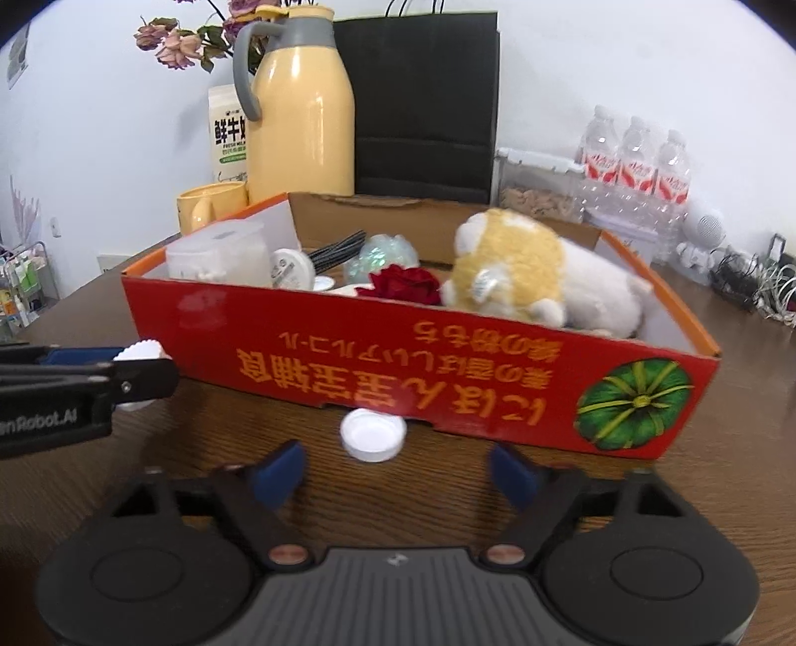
### Sliding the yellow plush toy near (507, 264) toward the small white cap near (373, 435)? Push it right or left, as the camera sees it?
left

### Turn the image a quarter turn counterclockwise. Which of the small white cap near (373, 435) or the yellow plush toy near (507, 264) would then be further right?
the small white cap

### If the yellow plush toy near (507, 264) had been mistakenly moved to exactly where the small white cap near (373, 435) is, which way would it need to go back in the image, right or left?
right

